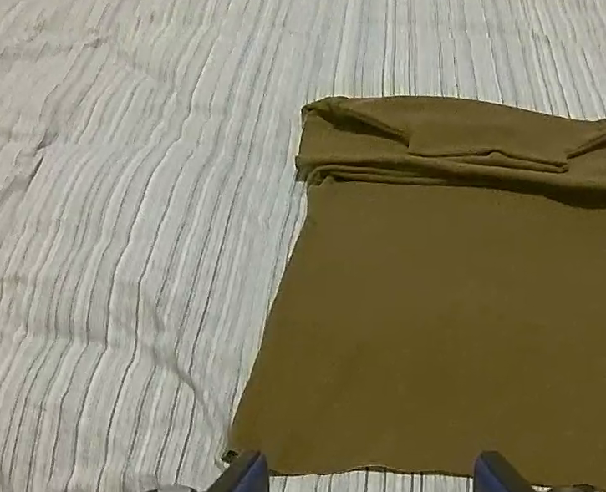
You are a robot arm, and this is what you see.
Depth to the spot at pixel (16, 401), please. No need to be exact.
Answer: Roughly 46 centimeters.
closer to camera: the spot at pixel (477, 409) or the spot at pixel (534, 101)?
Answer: The spot at pixel (477, 409).
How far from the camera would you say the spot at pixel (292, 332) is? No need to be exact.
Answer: Roughly 48 centimeters.
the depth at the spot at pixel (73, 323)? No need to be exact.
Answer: Roughly 52 centimeters.
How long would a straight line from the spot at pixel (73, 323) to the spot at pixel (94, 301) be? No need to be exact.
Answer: Roughly 3 centimeters.
